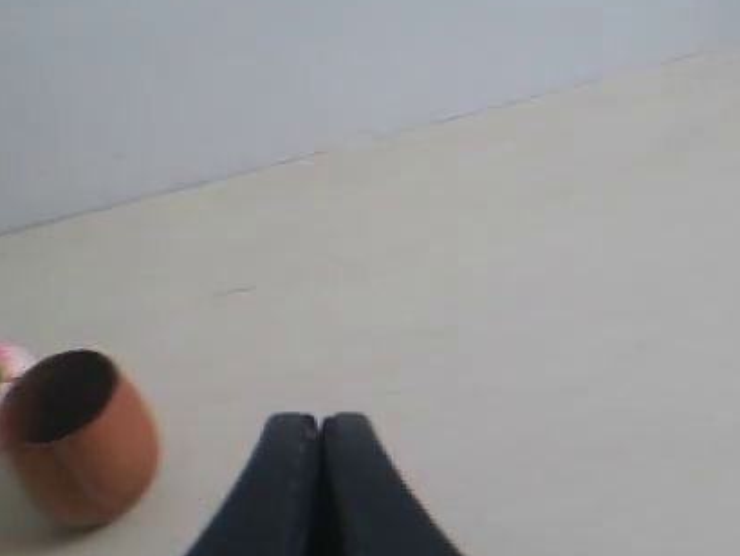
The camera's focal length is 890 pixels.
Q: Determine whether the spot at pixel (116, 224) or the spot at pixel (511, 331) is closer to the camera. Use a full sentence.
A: Comparing how far the spot at pixel (116, 224) and the spot at pixel (511, 331) are from the camera, the nearer is the spot at pixel (511, 331).
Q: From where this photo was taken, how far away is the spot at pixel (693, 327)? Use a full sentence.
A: Judging by eye, the spot at pixel (693, 327) is 52.3 cm from the camera.
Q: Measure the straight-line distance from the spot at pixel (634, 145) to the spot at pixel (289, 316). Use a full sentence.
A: The estimated distance from the spot at pixel (289, 316) to the spot at pixel (634, 145) is 28.1 cm.
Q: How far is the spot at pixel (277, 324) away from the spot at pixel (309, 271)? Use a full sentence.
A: The vector from the spot at pixel (277, 324) to the spot at pixel (309, 271) has a length of 5.1 cm.
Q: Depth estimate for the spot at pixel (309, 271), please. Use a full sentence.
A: The estimated depth of the spot at pixel (309, 271) from the camera is 61.3 cm.
